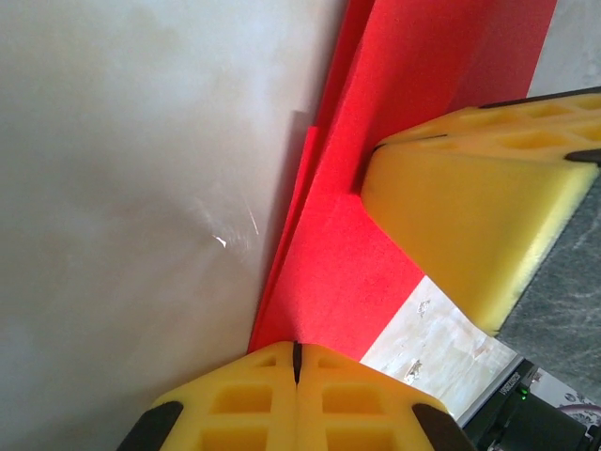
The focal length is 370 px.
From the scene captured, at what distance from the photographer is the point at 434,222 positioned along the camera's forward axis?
7.2 centimetres

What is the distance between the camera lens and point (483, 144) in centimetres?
7.1

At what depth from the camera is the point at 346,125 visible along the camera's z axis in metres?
0.076

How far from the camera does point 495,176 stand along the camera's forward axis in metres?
0.061

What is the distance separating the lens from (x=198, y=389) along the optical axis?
68mm

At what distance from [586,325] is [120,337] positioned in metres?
0.079

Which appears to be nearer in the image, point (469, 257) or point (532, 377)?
point (469, 257)

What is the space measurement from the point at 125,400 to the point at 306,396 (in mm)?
33

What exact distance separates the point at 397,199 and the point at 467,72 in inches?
1.93

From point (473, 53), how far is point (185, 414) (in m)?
0.108

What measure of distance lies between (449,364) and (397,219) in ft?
0.518

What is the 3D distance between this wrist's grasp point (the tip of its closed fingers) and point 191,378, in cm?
2.9

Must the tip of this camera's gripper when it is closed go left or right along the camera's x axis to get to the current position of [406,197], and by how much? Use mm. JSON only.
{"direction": "right", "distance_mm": 22}

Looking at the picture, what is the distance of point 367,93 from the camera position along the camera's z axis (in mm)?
76

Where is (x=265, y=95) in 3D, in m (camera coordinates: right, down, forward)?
(-0.005, -0.023, 0.063)

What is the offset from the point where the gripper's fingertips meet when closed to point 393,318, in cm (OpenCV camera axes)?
(3.4, -0.2, 3.7)

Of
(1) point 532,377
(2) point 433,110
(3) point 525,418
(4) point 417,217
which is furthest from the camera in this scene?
(1) point 532,377

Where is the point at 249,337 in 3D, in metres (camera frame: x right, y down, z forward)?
(-0.010, 0.024, 0.083)

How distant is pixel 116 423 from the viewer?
6.7 cm

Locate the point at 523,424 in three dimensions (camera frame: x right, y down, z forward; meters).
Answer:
(0.212, 0.180, 0.337)

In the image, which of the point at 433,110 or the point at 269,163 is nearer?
the point at 269,163

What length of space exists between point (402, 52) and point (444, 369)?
0.175 meters

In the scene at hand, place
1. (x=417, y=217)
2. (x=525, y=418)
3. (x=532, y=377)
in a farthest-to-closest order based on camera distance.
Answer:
(x=532, y=377) > (x=525, y=418) > (x=417, y=217)

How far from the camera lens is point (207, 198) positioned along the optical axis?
62 millimetres

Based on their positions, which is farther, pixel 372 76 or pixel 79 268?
pixel 372 76

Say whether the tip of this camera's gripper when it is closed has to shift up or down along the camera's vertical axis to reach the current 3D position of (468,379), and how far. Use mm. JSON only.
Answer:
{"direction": "down", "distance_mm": 67}

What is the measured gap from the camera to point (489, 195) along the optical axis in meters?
0.062
